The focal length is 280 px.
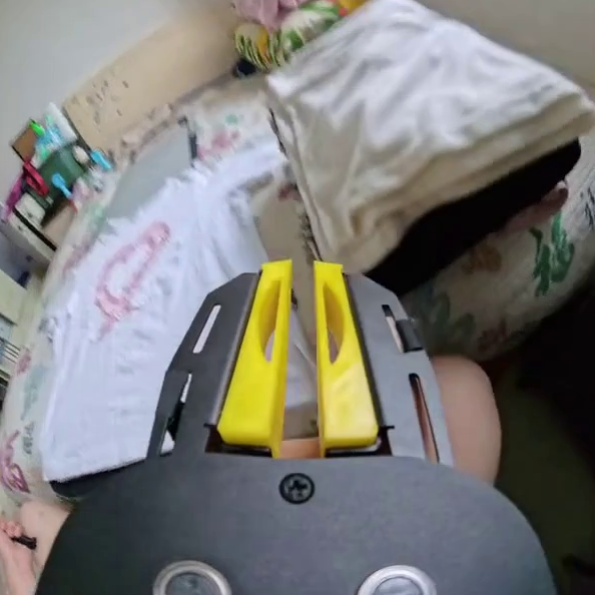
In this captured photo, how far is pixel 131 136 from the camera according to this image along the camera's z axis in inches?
104.87

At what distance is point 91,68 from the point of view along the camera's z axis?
226.5 cm

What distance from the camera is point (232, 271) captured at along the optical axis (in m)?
0.807

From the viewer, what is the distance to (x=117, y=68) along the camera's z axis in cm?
239.9

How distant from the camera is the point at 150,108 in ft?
9.467

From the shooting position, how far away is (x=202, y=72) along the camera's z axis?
2.765 metres

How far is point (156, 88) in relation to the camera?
274.0cm

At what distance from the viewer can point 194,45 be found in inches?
98.32
